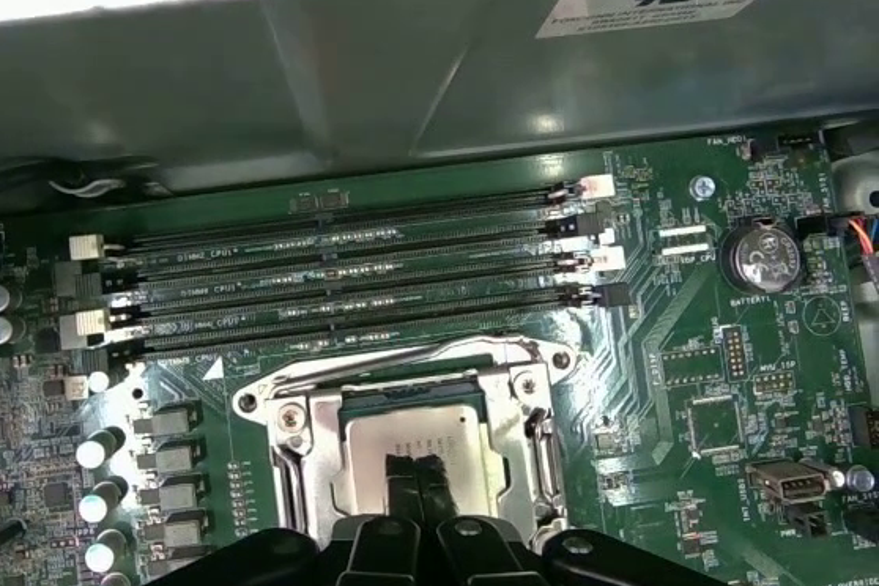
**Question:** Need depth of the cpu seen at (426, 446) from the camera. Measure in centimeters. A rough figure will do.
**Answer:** 18 cm

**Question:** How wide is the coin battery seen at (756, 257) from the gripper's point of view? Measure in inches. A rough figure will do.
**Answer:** 1 in

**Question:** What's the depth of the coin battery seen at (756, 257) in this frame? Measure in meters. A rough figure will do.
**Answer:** 0.19 m

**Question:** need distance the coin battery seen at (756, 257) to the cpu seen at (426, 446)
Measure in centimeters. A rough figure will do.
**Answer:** 11 cm

